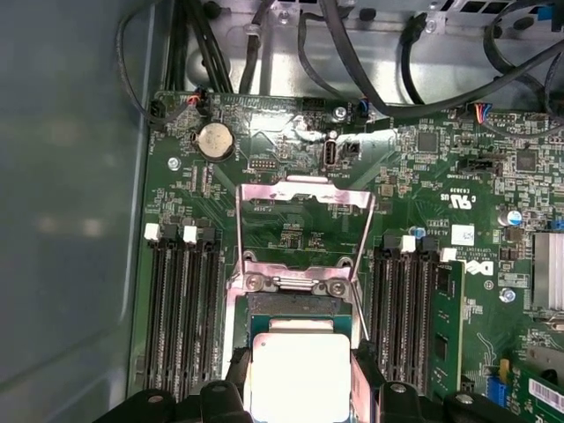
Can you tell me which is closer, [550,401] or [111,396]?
[550,401]

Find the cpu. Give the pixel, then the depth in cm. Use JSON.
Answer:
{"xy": [295, 374], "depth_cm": 14.9}

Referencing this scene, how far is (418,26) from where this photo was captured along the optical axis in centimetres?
21.5

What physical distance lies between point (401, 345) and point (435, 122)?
0.425ft

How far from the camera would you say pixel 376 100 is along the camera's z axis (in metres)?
0.178

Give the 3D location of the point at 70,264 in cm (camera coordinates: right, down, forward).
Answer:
(-8.5, 2.0, 14.0)

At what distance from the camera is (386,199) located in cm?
20.2

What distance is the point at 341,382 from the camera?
0.149 metres

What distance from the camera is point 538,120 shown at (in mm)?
203

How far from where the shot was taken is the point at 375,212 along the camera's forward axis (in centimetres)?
20.1

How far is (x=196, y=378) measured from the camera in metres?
0.194

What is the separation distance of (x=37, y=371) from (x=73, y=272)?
1.48 inches

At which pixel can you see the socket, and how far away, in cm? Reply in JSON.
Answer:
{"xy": [295, 304], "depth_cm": 16.5}

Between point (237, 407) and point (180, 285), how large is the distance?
0.111m

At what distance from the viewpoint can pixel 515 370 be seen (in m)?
0.177

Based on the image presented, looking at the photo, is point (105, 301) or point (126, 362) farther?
point (126, 362)

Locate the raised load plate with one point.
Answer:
(304, 196)

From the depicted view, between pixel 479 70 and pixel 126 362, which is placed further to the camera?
pixel 479 70

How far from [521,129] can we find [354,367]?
0.562 feet

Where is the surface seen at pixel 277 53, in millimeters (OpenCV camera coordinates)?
(-2, -104, 221)
